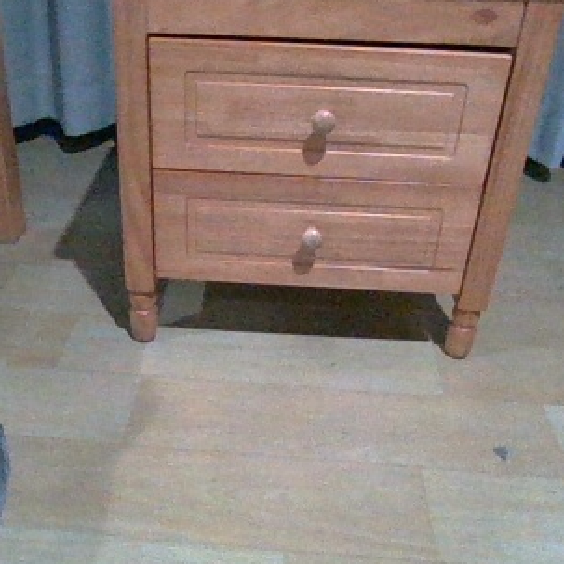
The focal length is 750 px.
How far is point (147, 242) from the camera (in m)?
0.86
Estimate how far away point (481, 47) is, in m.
0.76
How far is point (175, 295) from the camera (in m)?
1.06
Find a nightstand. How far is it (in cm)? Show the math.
Pixel: (332, 84)
Edge pixels: (120, 117), (529, 139)
Span in the image = √((529 − 120)² + (139 − 117)²) = 410 px
True span ≈ 42.9 cm
Depth = focal length × true span / span in the image = 750 × 42.9 / 410 = 78.5 cm
